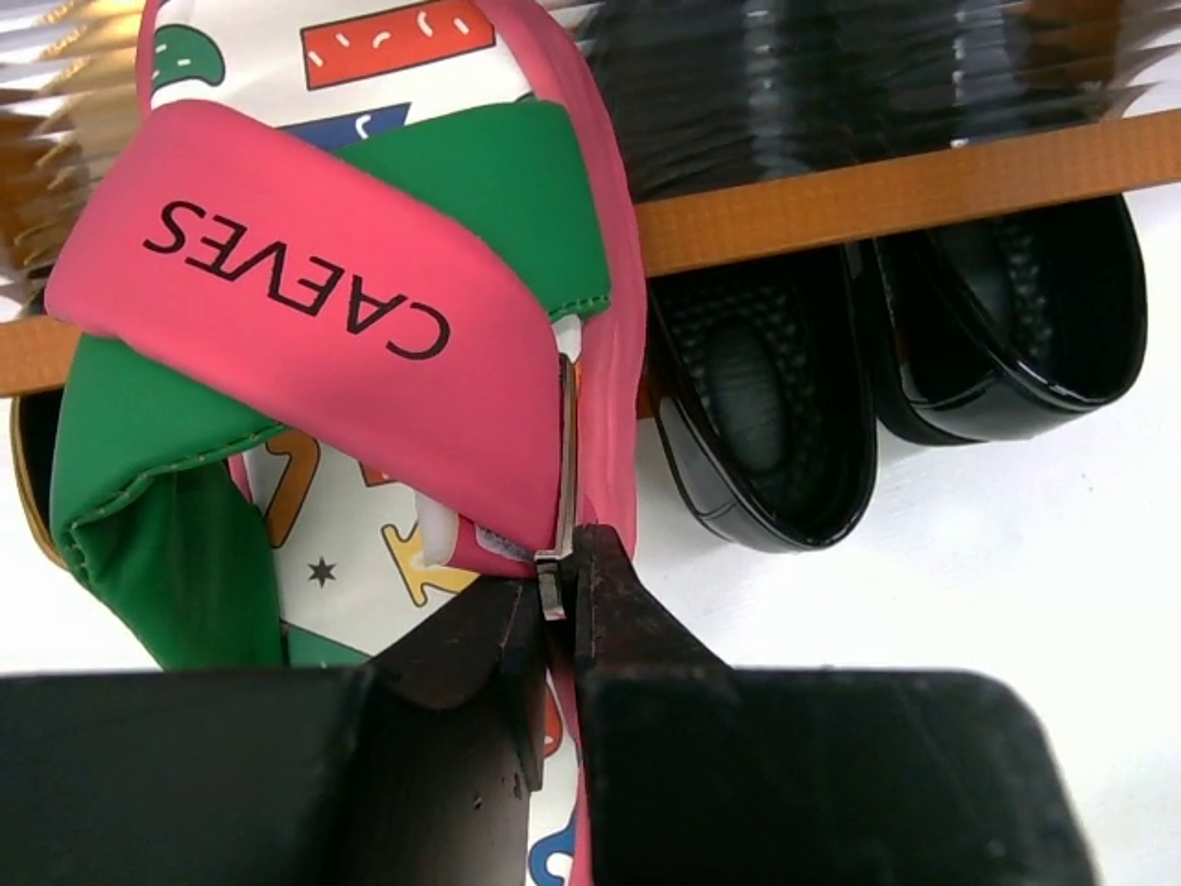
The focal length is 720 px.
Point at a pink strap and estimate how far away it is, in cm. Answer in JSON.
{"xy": [251, 263], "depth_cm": 10.3}
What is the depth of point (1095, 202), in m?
0.259
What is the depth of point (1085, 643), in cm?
37.1
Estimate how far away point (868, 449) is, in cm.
23.7
